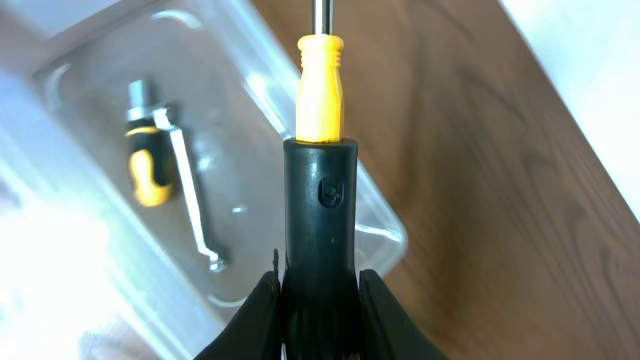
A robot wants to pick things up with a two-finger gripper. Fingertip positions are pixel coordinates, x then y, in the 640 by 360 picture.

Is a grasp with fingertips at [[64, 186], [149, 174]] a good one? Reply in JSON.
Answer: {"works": false, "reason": "finger_hits_object"}

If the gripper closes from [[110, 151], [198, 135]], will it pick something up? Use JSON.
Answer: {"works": true}

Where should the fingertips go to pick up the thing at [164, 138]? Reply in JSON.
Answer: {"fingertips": [[124, 152], [184, 145]]}

